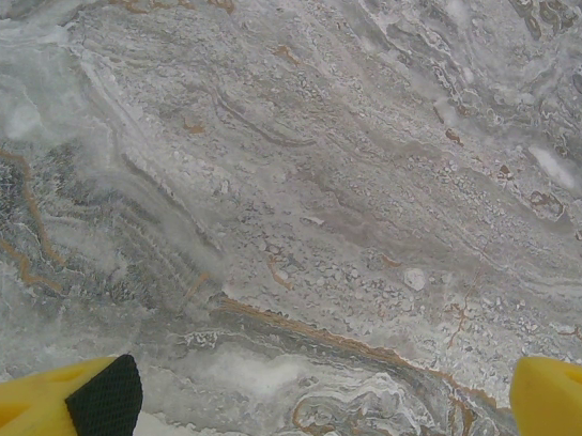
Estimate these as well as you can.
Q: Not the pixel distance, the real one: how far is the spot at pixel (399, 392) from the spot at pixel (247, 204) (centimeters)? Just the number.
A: 10.2
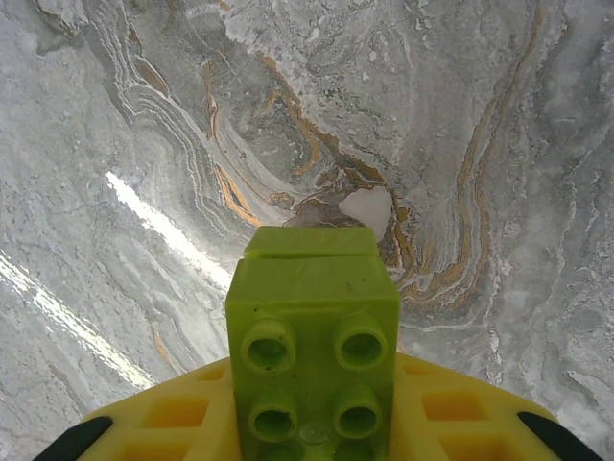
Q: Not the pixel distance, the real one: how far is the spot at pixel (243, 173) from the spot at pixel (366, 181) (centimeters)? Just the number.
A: 4.7
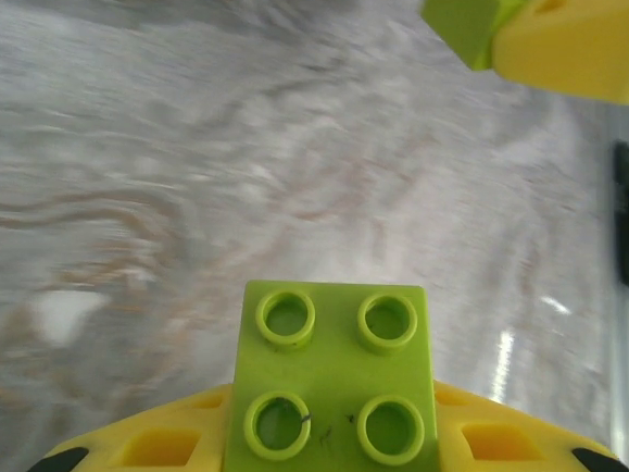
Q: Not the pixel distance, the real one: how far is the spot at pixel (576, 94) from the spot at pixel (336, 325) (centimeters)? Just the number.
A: 9.1
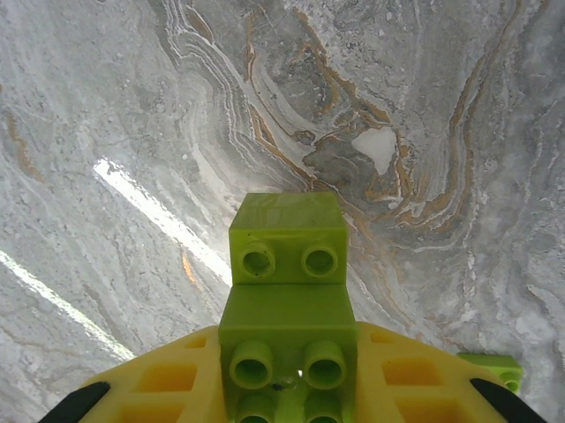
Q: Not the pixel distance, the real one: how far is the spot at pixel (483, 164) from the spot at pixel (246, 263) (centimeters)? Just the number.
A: 12.8
